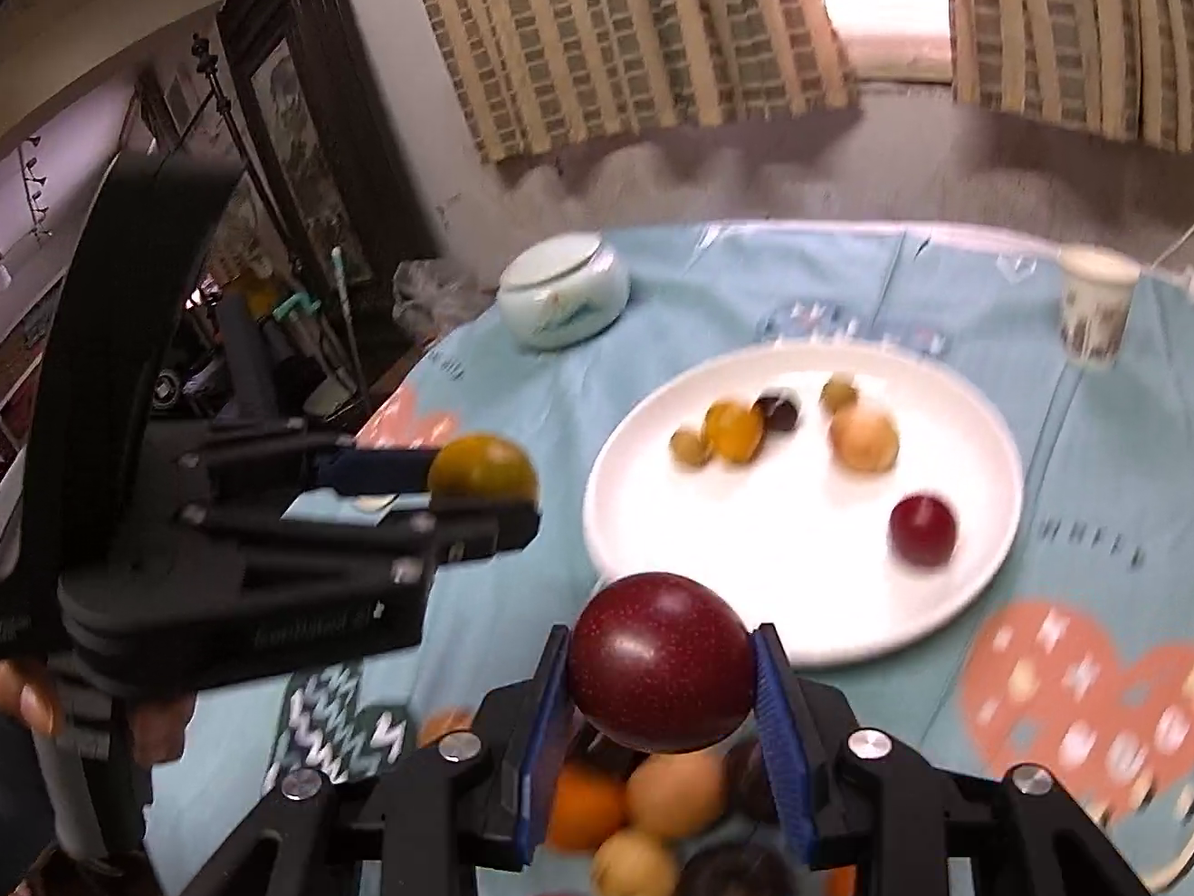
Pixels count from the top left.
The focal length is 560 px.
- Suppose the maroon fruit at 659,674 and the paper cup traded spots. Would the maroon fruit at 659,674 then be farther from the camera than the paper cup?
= yes
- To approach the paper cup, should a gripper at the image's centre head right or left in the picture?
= right
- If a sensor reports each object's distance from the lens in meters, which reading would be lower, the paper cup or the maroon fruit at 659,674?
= the maroon fruit
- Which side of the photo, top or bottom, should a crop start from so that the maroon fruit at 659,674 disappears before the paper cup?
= bottom
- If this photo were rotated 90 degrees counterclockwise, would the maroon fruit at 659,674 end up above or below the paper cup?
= below
